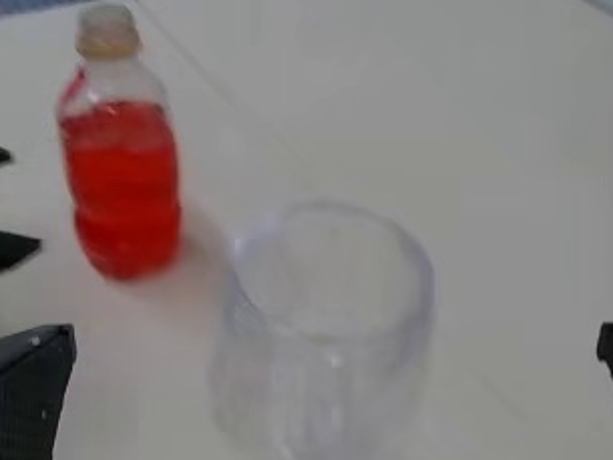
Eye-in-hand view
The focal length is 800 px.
Q: does the camera sit more than 800 mm from the point at (x=95, y=440)
A) No
B) Yes
A: A
Q: Depth reading at the point at (x=230, y=159)?
A) 550 mm
B) 352 mm
A: A
Q: Need depth of the point at (x=127, y=171) from the camera.
A) 404 mm
B) 143 mm
C) 241 mm
A: A
Q: Find the depth of the point at (x=340, y=139).
A) 63 mm
B) 578 mm
C) 132 mm
D) 276 mm
A: B
